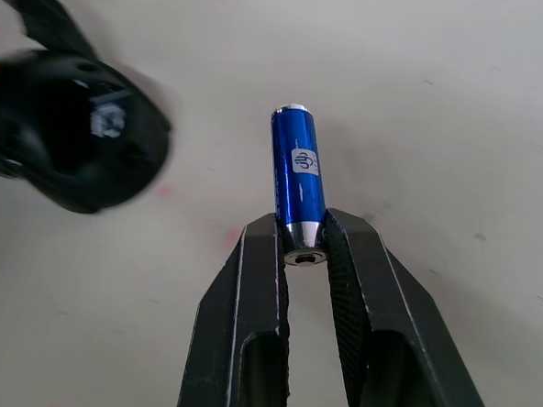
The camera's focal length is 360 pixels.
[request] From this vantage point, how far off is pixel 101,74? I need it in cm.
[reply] 15.6 centimetres, roughly.
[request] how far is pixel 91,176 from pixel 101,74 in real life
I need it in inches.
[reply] I'd say 1.9 inches.
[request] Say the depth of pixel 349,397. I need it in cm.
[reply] It's 6.9 centimetres away.
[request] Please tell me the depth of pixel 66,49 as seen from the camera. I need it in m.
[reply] Its depth is about 0.170 metres.
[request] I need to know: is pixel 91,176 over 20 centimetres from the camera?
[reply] No
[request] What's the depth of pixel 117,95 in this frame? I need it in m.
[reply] Estimated at 0.151 metres.
